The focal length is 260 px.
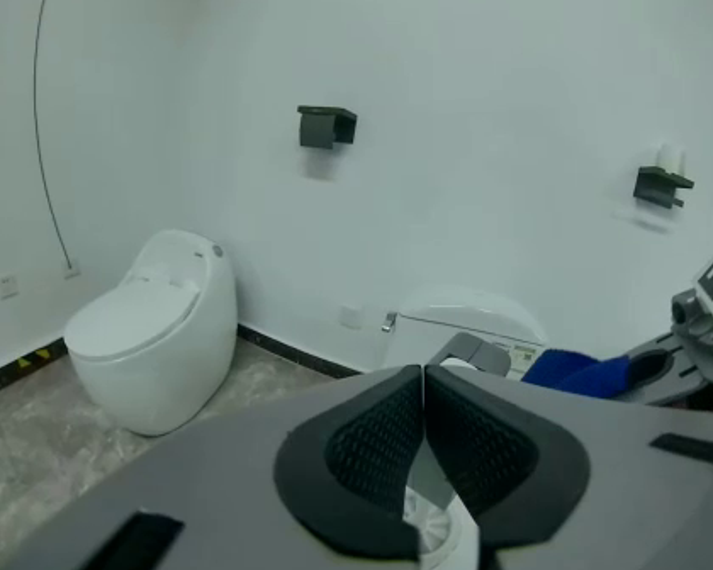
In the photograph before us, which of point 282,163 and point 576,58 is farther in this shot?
point 282,163

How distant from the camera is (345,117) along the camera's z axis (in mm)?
707

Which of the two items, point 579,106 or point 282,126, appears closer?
point 579,106

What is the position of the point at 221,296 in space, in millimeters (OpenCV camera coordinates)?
(-514, 51, 978)

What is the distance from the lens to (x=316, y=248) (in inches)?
39.42

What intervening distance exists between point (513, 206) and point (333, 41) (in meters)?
0.845

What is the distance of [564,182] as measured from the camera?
0.541m

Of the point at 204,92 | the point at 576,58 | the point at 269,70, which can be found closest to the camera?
the point at 576,58

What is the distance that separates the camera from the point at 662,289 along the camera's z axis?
48.6 cm

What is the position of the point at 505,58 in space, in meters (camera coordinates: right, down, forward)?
(0.396, -0.658, 0.477)

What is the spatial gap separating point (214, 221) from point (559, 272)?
147.3 centimetres

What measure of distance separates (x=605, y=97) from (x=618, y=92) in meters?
0.053

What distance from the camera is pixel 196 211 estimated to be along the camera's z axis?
4.109 ft

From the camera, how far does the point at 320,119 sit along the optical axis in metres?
0.705

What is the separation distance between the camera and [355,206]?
865 millimetres

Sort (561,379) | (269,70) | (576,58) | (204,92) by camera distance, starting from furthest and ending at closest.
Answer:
1. (204,92)
2. (269,70)
3. (576,58)
4. (561,379)

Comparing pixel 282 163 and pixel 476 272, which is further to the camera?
pixel 282 163

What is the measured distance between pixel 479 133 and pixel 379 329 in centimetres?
79.4

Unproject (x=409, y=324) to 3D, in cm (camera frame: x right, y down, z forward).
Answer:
(12.2, 9.6, 59.4)

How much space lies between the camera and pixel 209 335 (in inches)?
36.95

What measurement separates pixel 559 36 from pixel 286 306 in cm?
144.9

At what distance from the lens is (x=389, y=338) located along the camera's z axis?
0.629 meters

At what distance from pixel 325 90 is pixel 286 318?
3.150 ft
